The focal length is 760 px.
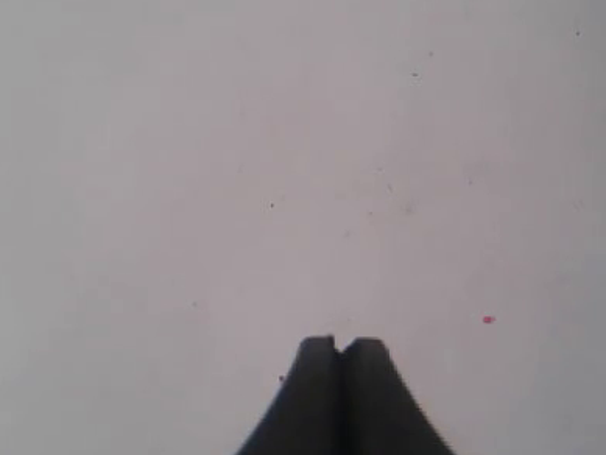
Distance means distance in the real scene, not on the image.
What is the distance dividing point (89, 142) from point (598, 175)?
0.982 ft

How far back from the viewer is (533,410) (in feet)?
1.17

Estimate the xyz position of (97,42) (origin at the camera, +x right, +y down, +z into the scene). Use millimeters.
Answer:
(-134, -121, 503)

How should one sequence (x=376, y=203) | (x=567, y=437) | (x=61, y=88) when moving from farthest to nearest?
(x=61, y=88)
(x=376, y=203)
(x=567, y=437)

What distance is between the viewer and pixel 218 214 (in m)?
0.44

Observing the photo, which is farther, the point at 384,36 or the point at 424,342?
the point at 384,36

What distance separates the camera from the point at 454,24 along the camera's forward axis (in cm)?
42.7

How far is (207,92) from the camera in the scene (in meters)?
0.46

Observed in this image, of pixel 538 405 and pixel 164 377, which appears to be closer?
pixel 538 405

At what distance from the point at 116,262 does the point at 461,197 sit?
0.657ft

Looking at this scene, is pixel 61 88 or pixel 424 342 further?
pixel 61 88

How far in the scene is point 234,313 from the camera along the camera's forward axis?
16.34 inches

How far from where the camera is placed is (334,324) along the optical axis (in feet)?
1.30

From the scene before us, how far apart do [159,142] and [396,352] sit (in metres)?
0.19

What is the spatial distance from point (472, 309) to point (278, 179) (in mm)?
130

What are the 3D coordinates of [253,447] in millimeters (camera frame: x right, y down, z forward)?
(-5, 24, 86)

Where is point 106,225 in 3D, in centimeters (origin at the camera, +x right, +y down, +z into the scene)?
(-11.5, -0.2, 45.8)

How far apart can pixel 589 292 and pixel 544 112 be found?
0.10 m

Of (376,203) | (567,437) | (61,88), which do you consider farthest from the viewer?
(61,88)

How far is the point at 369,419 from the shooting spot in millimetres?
91

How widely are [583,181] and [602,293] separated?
5.7 cm

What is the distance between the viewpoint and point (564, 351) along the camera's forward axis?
1.179 ft

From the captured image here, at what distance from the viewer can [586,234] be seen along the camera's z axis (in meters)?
0.37
